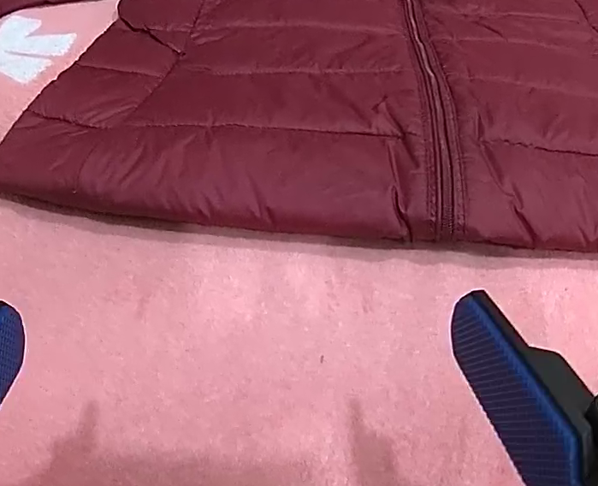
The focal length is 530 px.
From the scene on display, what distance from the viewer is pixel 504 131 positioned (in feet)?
0.901

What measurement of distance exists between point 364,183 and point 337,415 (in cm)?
11.1

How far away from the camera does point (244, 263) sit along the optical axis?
0.252m

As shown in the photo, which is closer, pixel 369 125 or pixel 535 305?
pixel 535 305

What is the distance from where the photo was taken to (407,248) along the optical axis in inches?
10.15

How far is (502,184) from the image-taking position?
10.00 inches

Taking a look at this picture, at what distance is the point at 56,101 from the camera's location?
0.297m

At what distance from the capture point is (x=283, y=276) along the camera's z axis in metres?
0.247

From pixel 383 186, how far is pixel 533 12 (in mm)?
265

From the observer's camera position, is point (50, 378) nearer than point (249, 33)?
Yes

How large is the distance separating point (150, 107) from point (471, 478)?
25.7cm

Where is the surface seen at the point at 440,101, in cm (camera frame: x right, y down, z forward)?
(8.3, -7.9, 29.0)

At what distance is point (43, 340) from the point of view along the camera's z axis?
21.8cm

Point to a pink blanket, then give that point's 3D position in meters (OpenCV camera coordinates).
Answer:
(201, 358), at (-0.040, 0.051, 0.221)

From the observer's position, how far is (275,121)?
28.1 centimetres

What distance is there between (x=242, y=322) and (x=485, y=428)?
0.380ft

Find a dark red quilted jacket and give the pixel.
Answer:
(370, 78)

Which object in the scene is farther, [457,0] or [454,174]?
[457,0]

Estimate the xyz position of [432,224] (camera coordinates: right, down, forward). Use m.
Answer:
(0.064, -0.007, 0.246)
